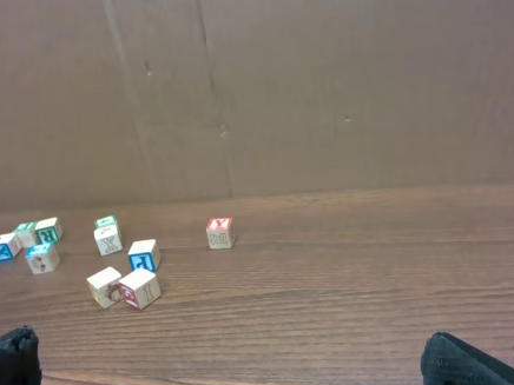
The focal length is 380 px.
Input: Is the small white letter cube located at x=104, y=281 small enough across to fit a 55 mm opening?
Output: yes
